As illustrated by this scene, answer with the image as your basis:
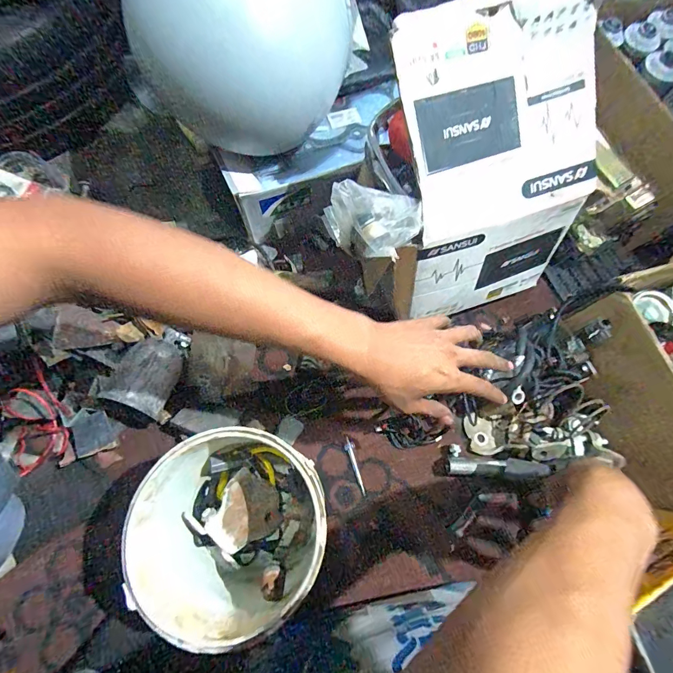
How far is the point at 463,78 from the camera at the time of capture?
0.371 m

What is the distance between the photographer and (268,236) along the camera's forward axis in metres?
0.604

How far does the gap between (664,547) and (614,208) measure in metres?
0.461

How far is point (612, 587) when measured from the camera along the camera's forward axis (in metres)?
0.212

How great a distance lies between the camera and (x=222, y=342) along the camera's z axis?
1.842 feet

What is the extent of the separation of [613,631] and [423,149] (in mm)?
396

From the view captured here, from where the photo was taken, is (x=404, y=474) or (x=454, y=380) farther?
(x=404, y=474)

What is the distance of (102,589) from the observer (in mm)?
470

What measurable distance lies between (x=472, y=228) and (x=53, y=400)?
1.974 ft

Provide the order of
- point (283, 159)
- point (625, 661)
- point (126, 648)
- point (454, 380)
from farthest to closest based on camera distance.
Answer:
1. point (283, 159)
2. point (126, 648)
3. point (454, 380)
4. point (625, 661)

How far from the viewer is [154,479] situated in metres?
0.357

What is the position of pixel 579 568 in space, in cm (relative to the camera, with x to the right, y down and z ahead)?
(13.8, 13.2, 20.9)

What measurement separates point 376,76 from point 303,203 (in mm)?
259

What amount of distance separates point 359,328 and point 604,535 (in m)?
0.224

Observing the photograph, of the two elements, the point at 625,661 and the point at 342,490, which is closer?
the point at 625,661

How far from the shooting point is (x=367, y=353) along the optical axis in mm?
329

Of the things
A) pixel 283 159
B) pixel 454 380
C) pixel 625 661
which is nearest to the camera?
pixel 625 661

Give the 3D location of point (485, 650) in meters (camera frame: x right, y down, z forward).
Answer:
(0.070, 0.147, 0.172)

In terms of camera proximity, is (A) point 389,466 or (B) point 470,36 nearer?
(B) point 470,36

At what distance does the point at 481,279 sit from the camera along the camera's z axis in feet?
1.698

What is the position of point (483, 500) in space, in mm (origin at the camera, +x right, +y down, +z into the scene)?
(203, 227, 506)

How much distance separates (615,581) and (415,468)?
1.064 feet

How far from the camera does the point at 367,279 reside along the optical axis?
1.934 feet
